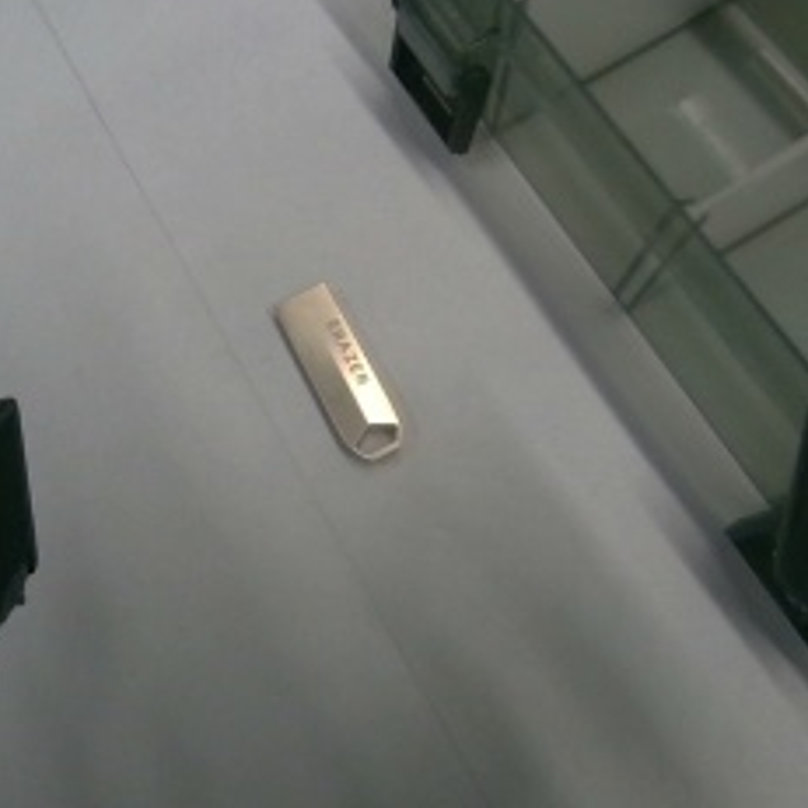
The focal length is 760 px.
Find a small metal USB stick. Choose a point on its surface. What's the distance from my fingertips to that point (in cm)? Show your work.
Where the fingertips would meet: at (390, 445), depth: about 11.2 cm
Small metal USB stick: at (344, 372), depth: about 15.5 cm
Forward = object depth - fingertip depth = 15.5 - 11.2 = 4.3 cm
Right of the fingertips: about -0.6 cm
Down from the fingertips: about -1.2 cm
Straight-line distance = sqrt(forward^2 + right^2 + down^2) = sqrt(4.3^2 + (-0.6)^2 + (-1.2)^2) = 4.5 cm
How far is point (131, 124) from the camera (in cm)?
17.7
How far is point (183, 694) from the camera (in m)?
0.14
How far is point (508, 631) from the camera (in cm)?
14.1
